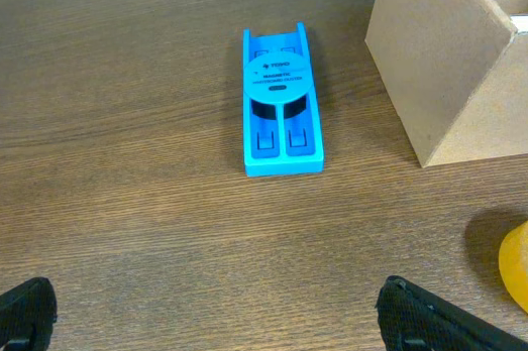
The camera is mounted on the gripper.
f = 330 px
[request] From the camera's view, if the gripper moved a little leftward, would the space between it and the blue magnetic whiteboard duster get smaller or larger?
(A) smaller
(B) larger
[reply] (B) larger
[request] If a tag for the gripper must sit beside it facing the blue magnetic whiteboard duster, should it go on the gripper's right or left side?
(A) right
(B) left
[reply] (A) right
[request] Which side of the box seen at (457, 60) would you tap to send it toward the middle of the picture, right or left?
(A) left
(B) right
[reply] (B) right
